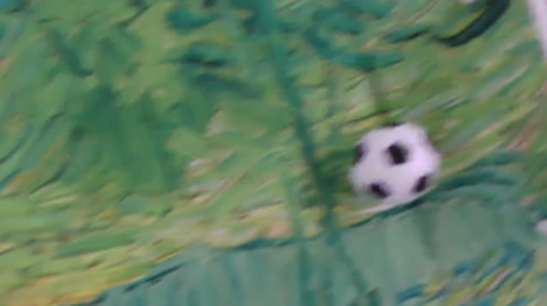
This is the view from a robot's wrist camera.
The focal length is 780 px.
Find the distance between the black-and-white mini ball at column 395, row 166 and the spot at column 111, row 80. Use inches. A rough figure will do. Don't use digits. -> five inches
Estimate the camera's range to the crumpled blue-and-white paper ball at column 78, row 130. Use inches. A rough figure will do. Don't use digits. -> no crumpled blue-and-white paper ball visible
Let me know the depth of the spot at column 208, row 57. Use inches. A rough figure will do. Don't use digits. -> fourteen inches
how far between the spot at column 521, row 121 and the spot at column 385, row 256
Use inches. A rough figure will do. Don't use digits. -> three inches
